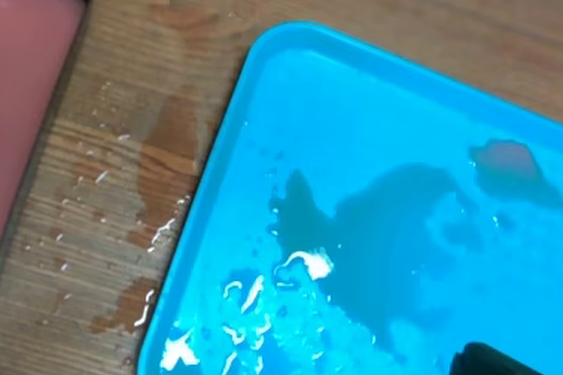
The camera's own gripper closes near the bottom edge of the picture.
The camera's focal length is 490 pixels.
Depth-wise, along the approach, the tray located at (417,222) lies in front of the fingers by 22 centimetres.
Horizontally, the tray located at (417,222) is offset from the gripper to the right.
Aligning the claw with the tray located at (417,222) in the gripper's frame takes 14 centimetres right and 9 centimetres down.
